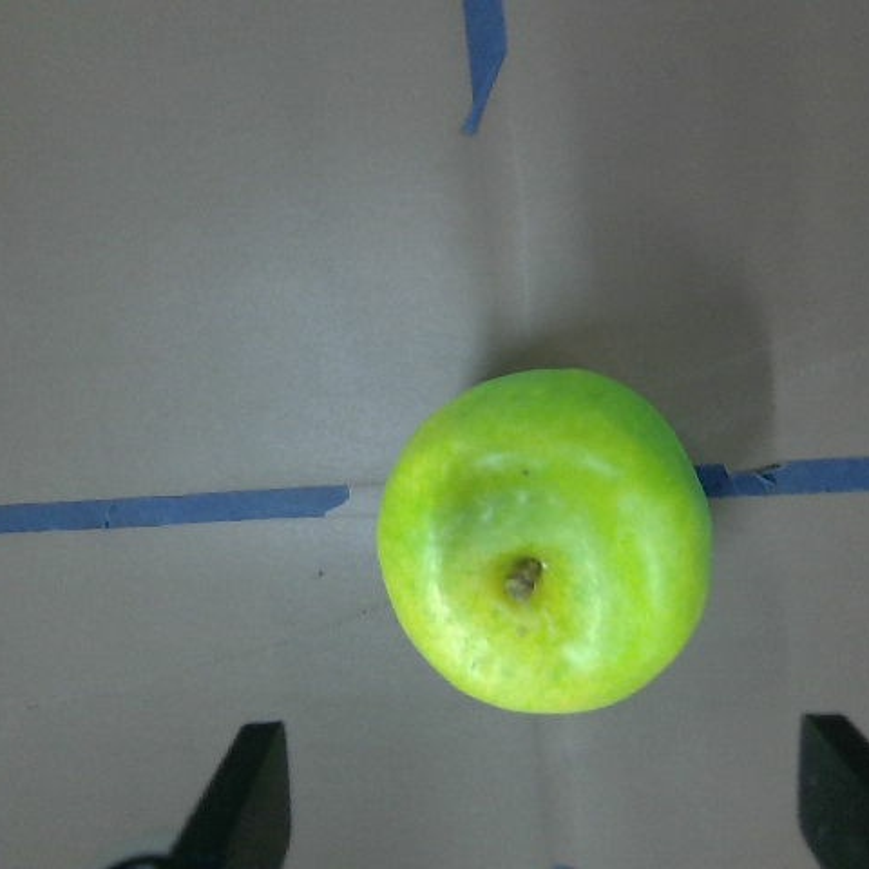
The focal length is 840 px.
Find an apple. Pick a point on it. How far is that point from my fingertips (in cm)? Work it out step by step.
Where the fingertips would meet: pixel (539, 743), depth: about 16.0 cm
Apple: pixel (542, 529), depth: about 18.1 cm
Ahead = object depth - fingertip depth = 18.1 - 16.0 = 2.1 cm
Right of the fingertips: about 0.2 cm
Down from the fingertips: about -3.8 cm
Total distance = sqrt(ahead^2 + right^2 + down^2) = sqrt(2.1^2 + 0.2^2 + (-3.8)^2) = 4.3 cm
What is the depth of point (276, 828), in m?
0.14
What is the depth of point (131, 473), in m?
0.26
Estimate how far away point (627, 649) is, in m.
0.18
